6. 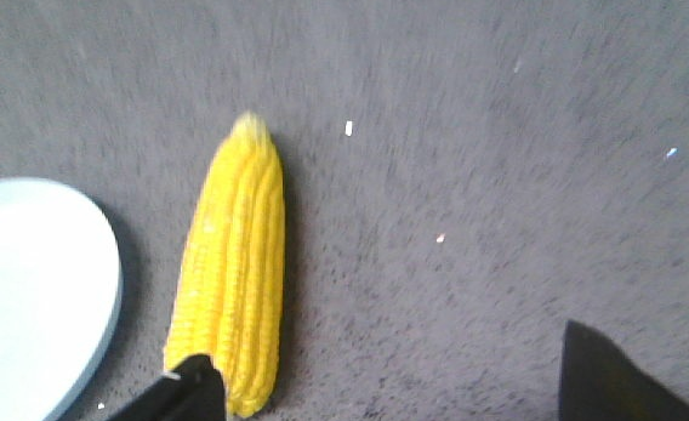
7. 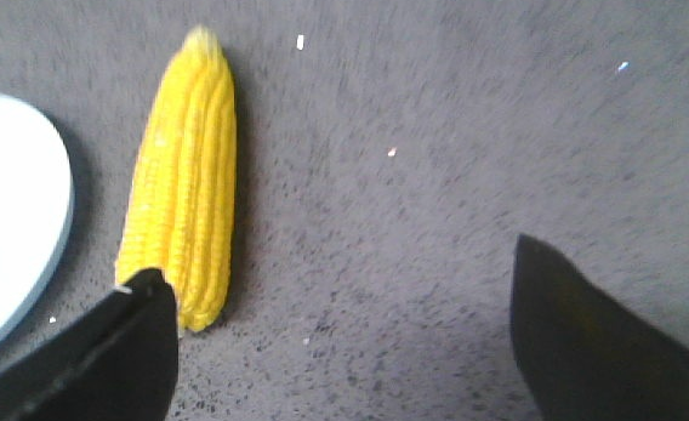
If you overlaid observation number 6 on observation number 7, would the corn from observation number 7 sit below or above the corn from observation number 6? above
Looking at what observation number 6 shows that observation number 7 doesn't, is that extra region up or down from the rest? up
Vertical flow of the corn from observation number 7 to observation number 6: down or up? down
